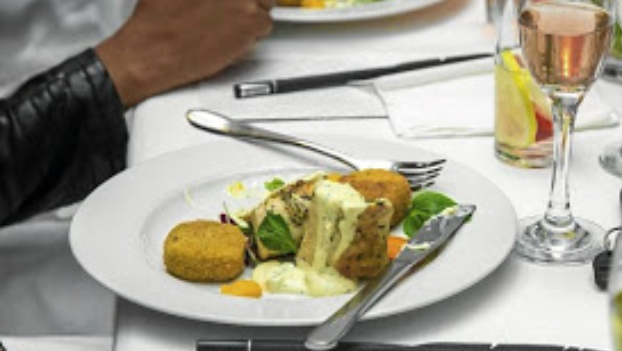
Question: Distance from camera to the plate of food @ <279, 233>: does it exceed 2 m? Write 1 for yes and 0 for no.
Answer: 0

Question: please estimate depth for the white dinner plate @ <201, 192>
(Unit: m) Roughly is fine. Digits only.
Answer: 1.5

Question: How far is the silver fork @ <288, 140> to the white dinner plate @ <201, 192> (m)? Roughly is fine. Digits only.
Answer: 0.1

Question: As seen in the photo, which lies farther from the camera: the point at <219, 199> or the point at <92, 142>?
Answer: point at <92, 142>

Question: What's the z-distance of the point at <160, 274> from the camera (m)? Roughly is fine. Digits only.
Answer: 1.4

Question: For my depth test, please say which of the silver fork @ <288, 140> and the point at <516, 340> is the farther object.
Answer: silver fork @ <288, 140>

Question: Find the distance between the plate of food @ <279, 233> and the point at <92, 142>. (Unit: m) Roughly is fine. Digits only.
Answer: 0.4

